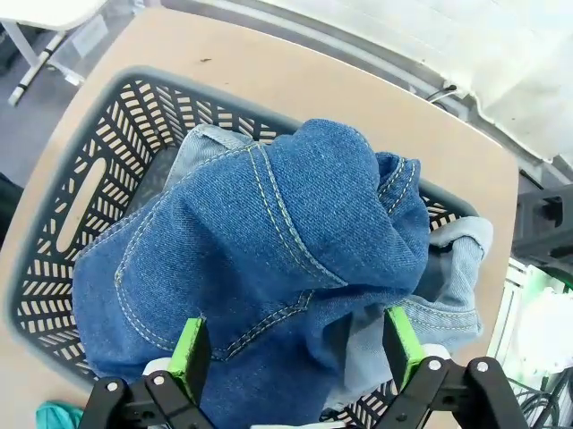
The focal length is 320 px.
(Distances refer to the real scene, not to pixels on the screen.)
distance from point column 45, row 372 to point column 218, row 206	0.316 m
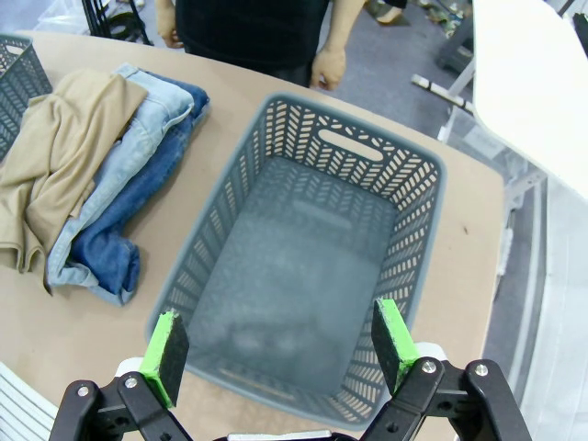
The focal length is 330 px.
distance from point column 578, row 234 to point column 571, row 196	0.264 m
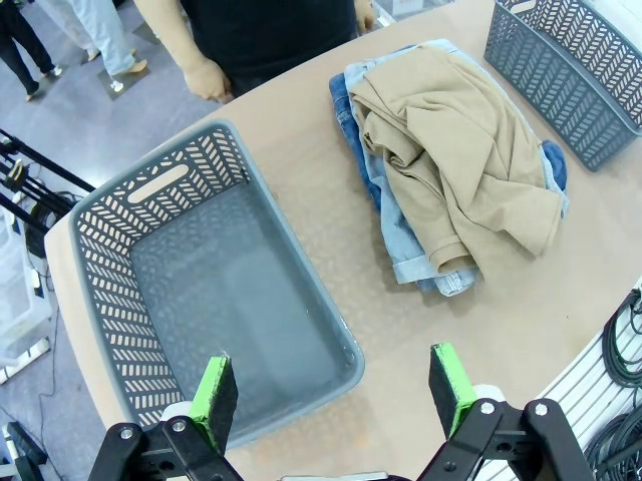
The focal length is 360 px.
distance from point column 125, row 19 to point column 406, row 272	2.868 m
